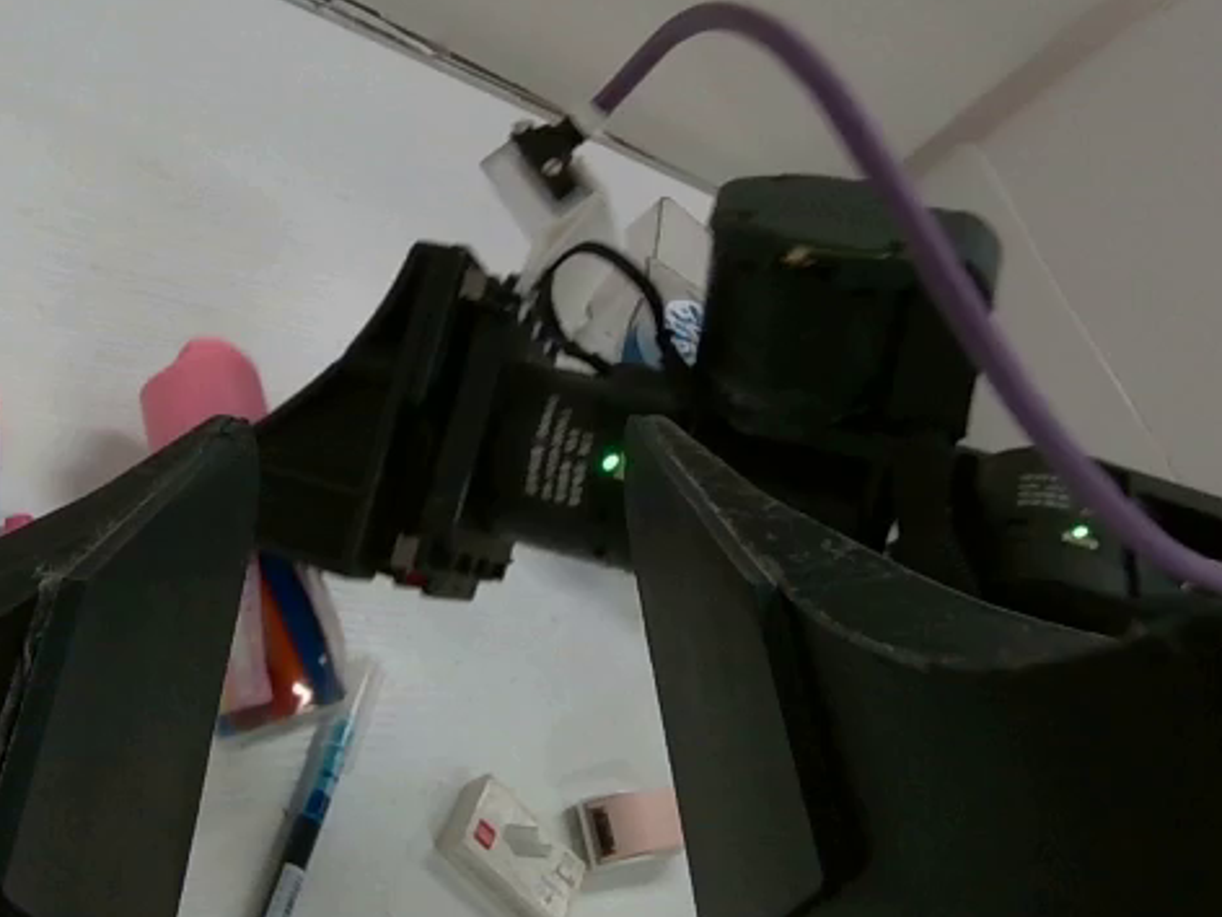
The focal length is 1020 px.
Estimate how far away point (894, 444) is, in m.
0.247
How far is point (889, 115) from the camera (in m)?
0.860
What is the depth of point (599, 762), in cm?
44.3
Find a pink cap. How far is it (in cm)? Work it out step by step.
Location: (213, 376)
Edge pixels: (140, 404), (255, 372)
Size in the image = √((255 - 140)² + (404 - 372)²) = 119 px
True size ≈ 4.2 cm
Depth = focal length × true size / size in the image = 1020 × 4.2 / 119 = 36.0 cm
